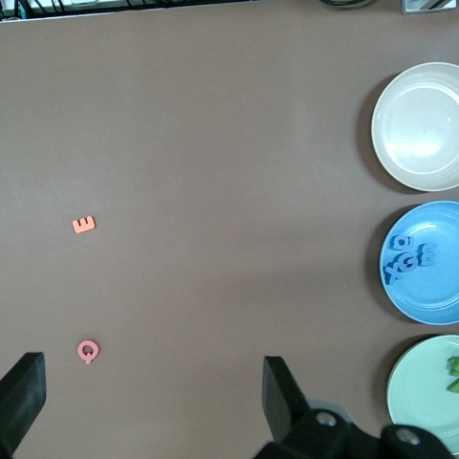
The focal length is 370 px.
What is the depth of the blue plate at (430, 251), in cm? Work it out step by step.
True size ~ 19.2 cm
Opposite edges: (430, 203), (430, 323)
Apparent size = 323 - 203 = 120 px
Depth = focal length * true size / apparent size = 370 * 19.2 / 120 = 59.2 cm
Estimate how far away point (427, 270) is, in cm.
59.8
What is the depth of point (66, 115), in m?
0.58
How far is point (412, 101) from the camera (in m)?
0.58
